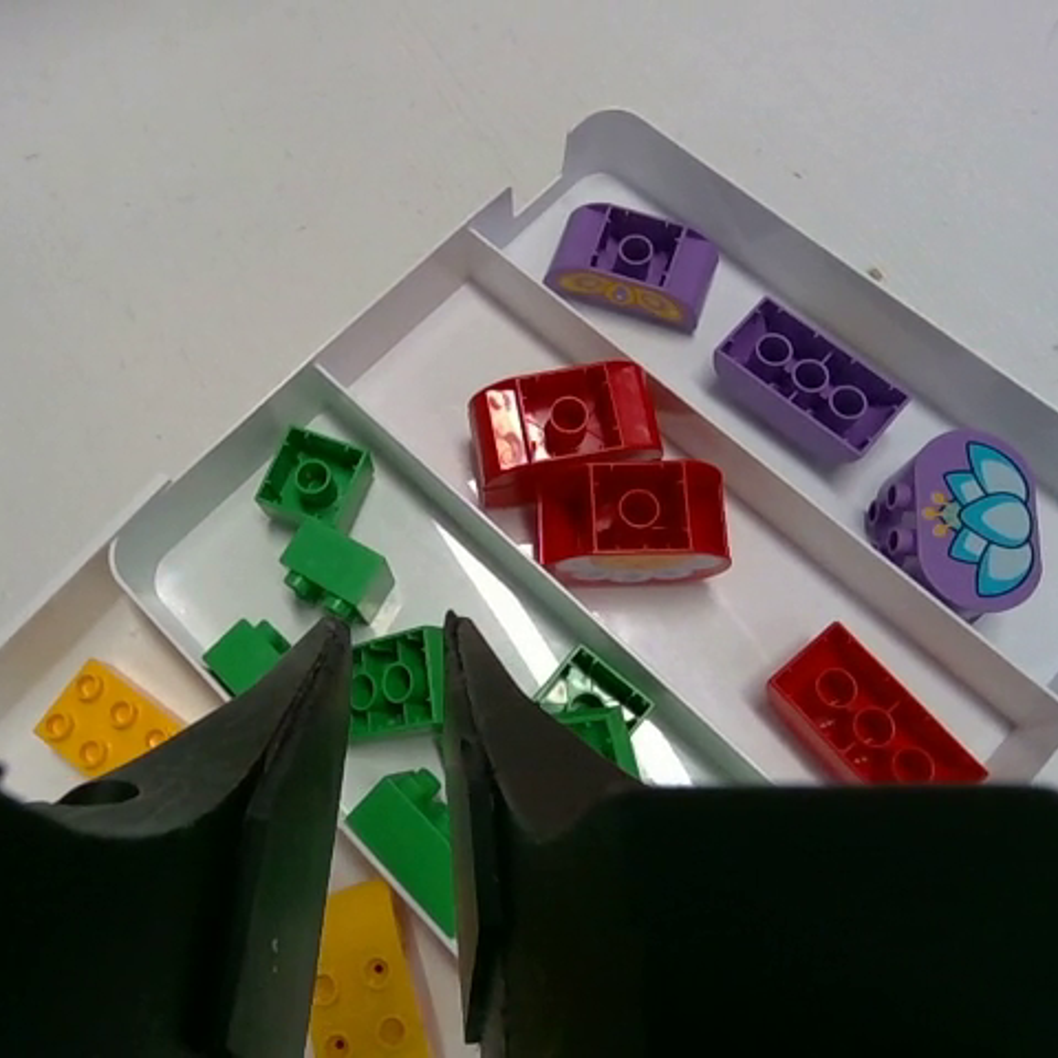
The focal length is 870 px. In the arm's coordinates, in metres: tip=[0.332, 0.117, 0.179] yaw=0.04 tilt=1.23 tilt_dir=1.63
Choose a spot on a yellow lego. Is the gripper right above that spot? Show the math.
Yellow lego: pixel (102, 721)
Spot straight below the gripper: (437, 735)
Gap right in the picture ≈ -0.116 m
Gap up in the picture ≈ 0.006 m
Picture right, in the arm's axes = (cos(yaw), sin(yaw)) = (cos(0.04), sin(0.04)) = (0.999, 0.040)
Picture up, in the arm's axes = (-sin(yaw), cos(yaw)) = (-0.040, 0.999)
Move = gap right * picture right + gap up * picture up = -0.116 * (0.999, 0.040) + 0.006 * (-0.040, 0.999) = (-0.116, 0.001) m
New position = tip + move = (0.332, 0.117) + (-0.116, 0.001) = (0.216, 0.118) m
Length of the move = sqrt((-0.116)^2 + 0.001^2) = 0.116 m
Lined up (within 0.02 m)? 0.116 >= 0.02, so no
